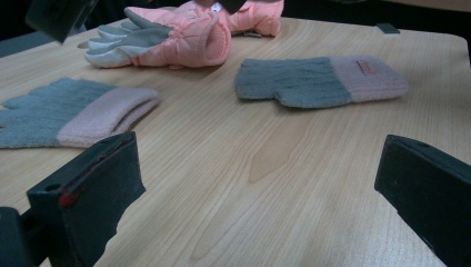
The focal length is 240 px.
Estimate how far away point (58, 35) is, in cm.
16.8
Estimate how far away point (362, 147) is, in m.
0.180
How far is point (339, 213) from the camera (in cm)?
14.0
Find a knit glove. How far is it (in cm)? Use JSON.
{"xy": [318, 82], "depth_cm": 23.5}
